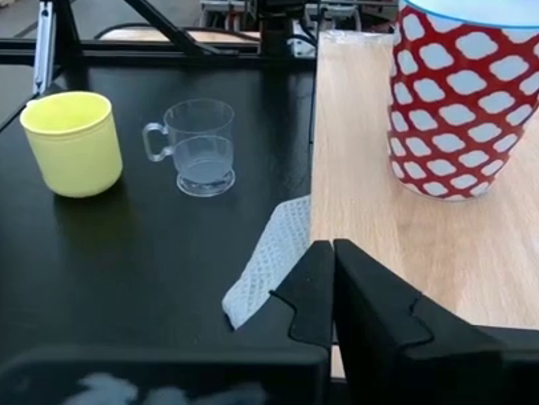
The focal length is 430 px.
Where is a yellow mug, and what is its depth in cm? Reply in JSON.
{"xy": [73, 141], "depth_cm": 41.9}
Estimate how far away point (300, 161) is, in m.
0.533
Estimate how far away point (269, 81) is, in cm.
70.7
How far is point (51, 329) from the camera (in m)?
0.343
